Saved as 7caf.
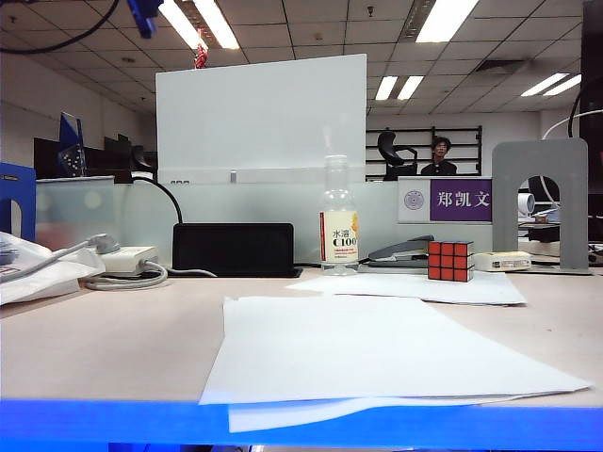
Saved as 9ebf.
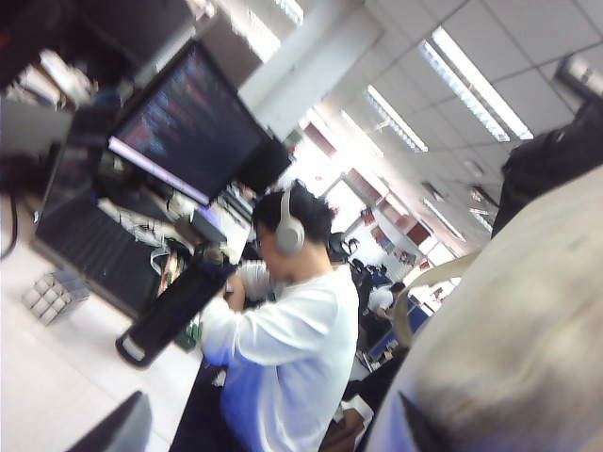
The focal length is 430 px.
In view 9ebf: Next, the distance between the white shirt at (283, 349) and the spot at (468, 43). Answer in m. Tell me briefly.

roughly 3.43 meters

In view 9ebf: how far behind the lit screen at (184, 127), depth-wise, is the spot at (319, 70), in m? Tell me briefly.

3.14 meters more distance.

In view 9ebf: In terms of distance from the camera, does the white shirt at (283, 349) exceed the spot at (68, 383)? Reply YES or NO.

YES

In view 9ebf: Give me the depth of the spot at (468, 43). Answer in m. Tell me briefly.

Approximately 3.57 meters.

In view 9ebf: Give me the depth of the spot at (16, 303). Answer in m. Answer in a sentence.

The depth is 0.63 meters.

